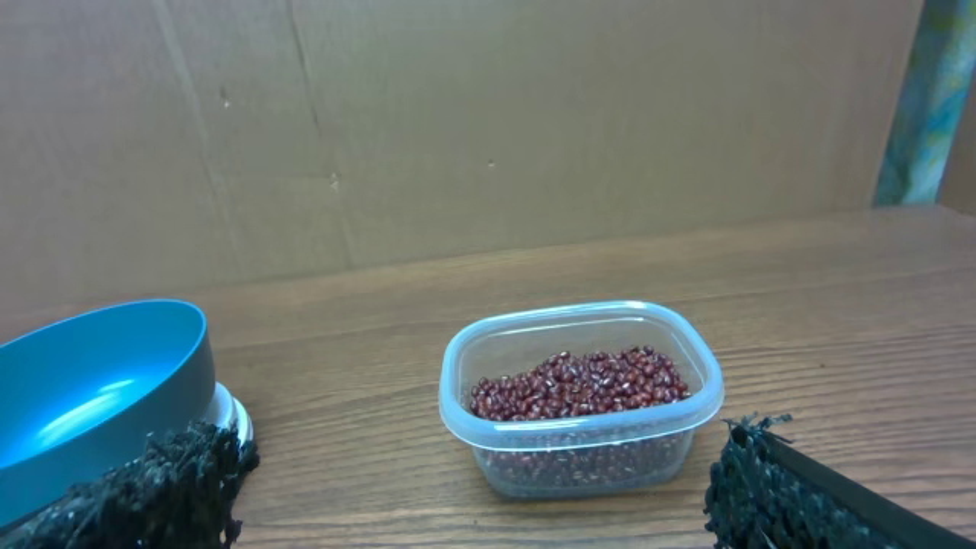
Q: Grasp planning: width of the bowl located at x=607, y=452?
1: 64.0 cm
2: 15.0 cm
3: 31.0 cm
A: 2
